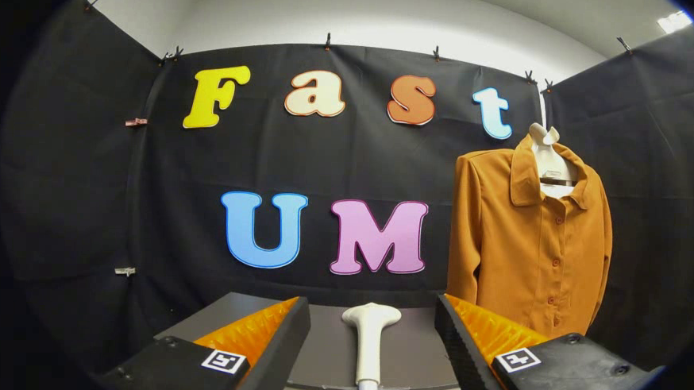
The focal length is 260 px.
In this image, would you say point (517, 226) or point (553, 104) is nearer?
point (517, 226)

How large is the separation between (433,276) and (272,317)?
2.991 feet

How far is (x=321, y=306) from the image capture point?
0.547 metres

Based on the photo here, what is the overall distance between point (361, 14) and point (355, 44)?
0.906 ft

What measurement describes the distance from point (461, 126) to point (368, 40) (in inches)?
25.30

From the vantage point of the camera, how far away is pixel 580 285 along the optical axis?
35.4cm

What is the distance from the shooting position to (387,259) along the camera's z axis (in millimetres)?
901

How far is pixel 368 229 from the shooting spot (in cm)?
91.0

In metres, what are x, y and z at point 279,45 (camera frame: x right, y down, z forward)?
(-0.322, -0.758, 0.956)

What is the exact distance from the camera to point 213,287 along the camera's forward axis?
871mm

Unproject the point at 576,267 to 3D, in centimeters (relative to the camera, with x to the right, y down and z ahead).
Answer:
(47.7, 18.1, 36.5)

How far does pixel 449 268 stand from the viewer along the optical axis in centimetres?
46.6

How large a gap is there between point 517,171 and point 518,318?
0.331m

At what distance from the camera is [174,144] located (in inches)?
34.90

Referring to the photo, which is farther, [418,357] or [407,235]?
[407,235]

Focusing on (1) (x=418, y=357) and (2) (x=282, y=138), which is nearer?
(1) (x=418, y=357)

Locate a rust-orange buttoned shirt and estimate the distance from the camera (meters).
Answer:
(532,241), 0.392 meters

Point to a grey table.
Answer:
(235, 314)

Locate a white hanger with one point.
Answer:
(549, 157)

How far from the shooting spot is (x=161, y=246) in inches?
33.74
